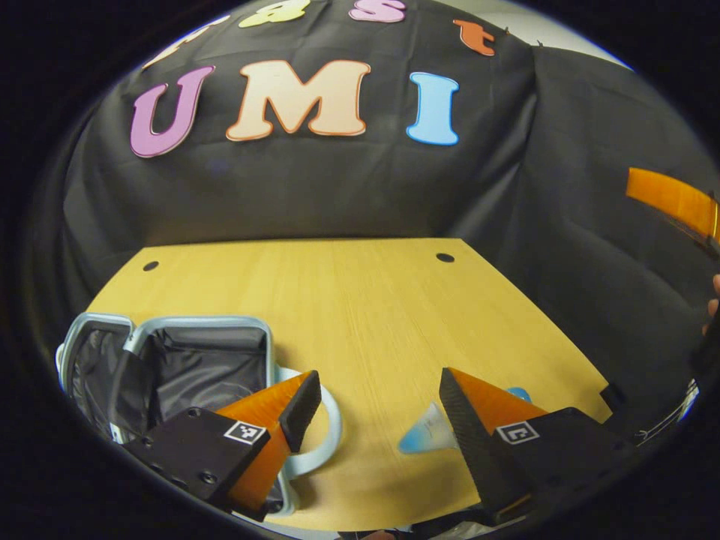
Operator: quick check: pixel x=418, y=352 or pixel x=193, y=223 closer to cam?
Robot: pixel x=418, y=352
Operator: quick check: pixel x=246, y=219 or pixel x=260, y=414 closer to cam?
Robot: pixel x=260, y=414
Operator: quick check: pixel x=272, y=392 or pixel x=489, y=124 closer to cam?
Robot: pixel x=272, y=392
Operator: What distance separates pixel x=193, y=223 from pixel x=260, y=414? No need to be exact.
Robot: around 668 mm
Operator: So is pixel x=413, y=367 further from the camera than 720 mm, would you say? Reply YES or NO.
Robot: NO
